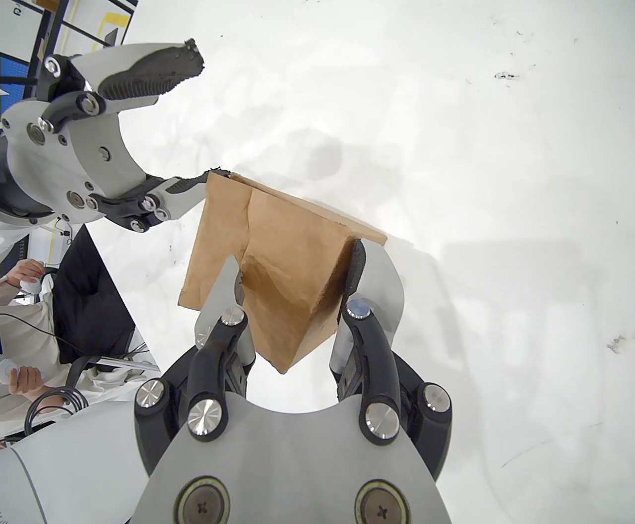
In terms of depth, which comes first from the camera: the spot at (88,71) or the spot at (389,111)? Reply in plain English.
=> For the spot at (88,71) versus the spot at (389,111), closer to the camera is the spot at (88,71).
is the carton @ (277,258) further away than 68 mm from cam
Write 1 for yes and 0 for no.
=> 1
In terms of distance to the camera, which is greater: the spot at (182,224) or the spot at (389,86)? Reply in plain English.
=> Between the spot at (182,224) and the spot at (389,86), the greater distance from the camera belongs to the spot at (182,224).
Depth of the spot at (417,391) from the viewer? Reply in plain English.
=> From the viewpoint of this photo, the spot at (417,391) is 68 mm away.
Which is nearer to us in this shot, the spot at (331,380) or the spot at (338,470)? Reply in plain English.
=> When the spot at (331,380) and the spot at (338,470) are compared by distance to the camera, the closer is the spot at (338,470).
Quick check: how far is the carton @ (277,258) from the spot at (88,71)? Reply in plain English.
=> The distance from the carton @ (277,258) to the spot at (88,71) is 115 mm.
What distance is there between the spot at (417,391) and the spot at (331,380)? Reply in plain English.
=> The actual distance between the spot at (417,391) and the spot at (331,380) is close to 139 mm.
How far do you reckon the spot at (389,86) is from the spot at (182,224)? Reply in plain English.
=> The straight-line distance between the spot at (389,86) and the spot at (182,224) is 265 mm.
